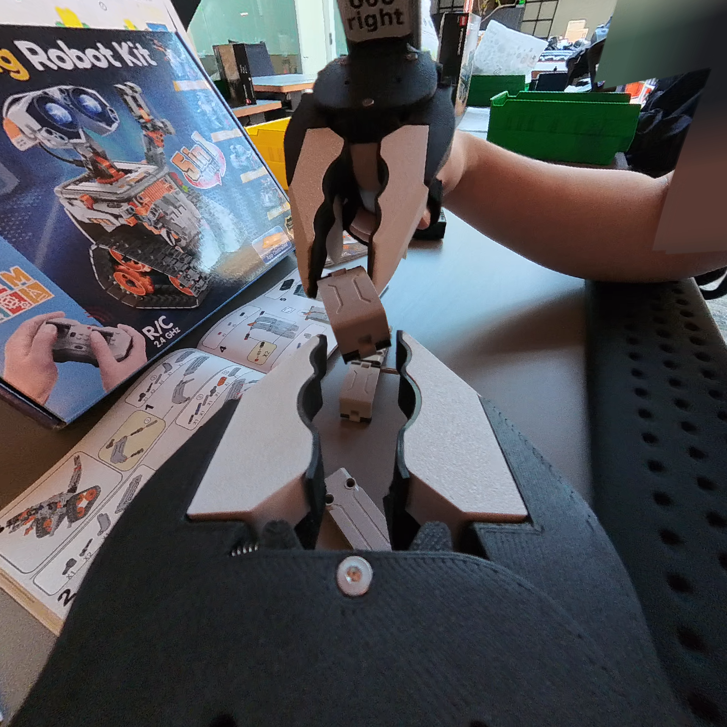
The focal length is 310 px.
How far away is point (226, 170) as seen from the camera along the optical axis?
1.030 feet

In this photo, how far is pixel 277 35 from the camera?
15.304 ft

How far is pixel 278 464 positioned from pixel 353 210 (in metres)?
0.189

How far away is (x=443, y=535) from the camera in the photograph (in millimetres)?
59

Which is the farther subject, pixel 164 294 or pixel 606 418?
pixel 164 294

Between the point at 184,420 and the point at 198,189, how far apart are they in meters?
0.217

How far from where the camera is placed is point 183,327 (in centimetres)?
26.0

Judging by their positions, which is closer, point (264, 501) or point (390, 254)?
point (264, 501)

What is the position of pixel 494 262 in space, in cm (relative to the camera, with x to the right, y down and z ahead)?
(17.4, -13.4, 40.5)

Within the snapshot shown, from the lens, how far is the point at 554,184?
25.4cm

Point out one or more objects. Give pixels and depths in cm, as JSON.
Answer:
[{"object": "grey tabletop", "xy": [492, 334], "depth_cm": 30.3}, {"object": "blue cardboard kit box", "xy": [118, 189], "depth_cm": 24.0}]

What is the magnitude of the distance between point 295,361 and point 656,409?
9.94 inches

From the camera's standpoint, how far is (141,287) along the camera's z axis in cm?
24.1

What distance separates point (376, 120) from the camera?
17.3cm

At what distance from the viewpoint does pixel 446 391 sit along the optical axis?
0.096 metres

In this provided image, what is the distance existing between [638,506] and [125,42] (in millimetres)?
512

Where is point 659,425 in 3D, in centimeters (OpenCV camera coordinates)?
(19.8, 4.1, 20.4)

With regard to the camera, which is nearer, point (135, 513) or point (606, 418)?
point (135, 513)
